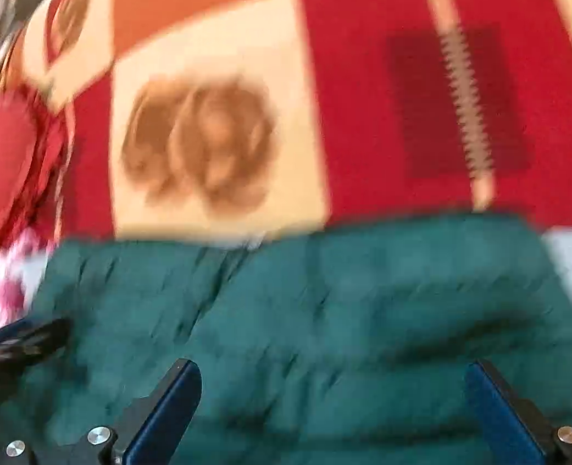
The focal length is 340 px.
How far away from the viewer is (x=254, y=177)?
32.6cm

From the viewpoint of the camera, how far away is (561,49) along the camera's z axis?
0.670 feet

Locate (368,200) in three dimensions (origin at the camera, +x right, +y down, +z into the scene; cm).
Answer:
(7.3, -2.9, 29.5)

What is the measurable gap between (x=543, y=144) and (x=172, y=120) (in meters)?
0.37

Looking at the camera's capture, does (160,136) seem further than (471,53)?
Yes

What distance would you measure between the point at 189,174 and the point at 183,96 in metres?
0.09

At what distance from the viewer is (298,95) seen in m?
0.30

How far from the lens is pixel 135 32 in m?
0.35

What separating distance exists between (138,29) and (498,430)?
496 mm

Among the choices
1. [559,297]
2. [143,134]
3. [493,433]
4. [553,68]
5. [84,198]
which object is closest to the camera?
[493,433]

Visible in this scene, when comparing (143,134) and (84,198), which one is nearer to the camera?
(143,134)

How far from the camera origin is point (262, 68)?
0.31m

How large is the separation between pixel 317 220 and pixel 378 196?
60 mm

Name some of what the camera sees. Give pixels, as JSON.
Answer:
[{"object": "jacket", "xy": [398, 319]}]

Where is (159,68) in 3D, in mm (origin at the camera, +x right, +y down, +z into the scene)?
(-152, -194, 349)

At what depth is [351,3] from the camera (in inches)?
10.59

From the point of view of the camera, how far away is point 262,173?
32.3 cm

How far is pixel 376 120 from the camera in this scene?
0.28 meters
